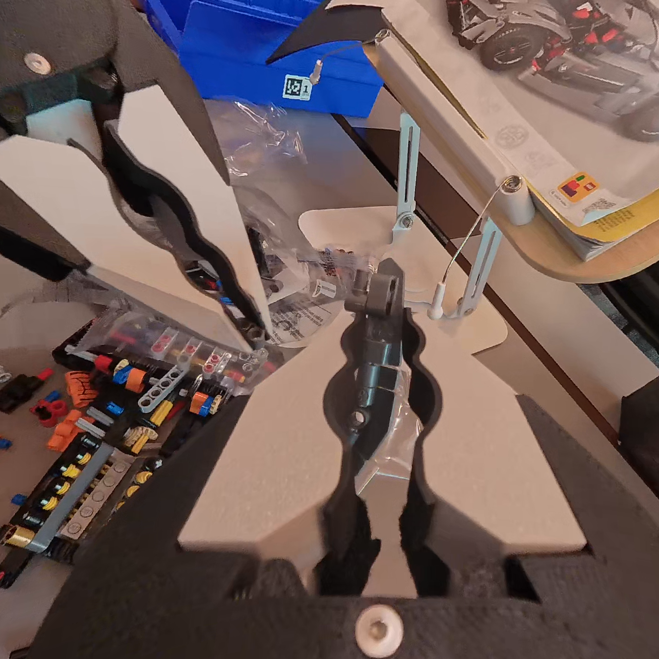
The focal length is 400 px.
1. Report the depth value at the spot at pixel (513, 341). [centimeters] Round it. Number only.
42
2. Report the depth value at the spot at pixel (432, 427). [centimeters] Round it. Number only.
8
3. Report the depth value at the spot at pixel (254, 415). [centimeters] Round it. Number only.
9
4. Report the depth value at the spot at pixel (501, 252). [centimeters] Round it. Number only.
52
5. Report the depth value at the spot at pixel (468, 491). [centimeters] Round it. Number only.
7
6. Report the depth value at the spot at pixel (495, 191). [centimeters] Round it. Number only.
24
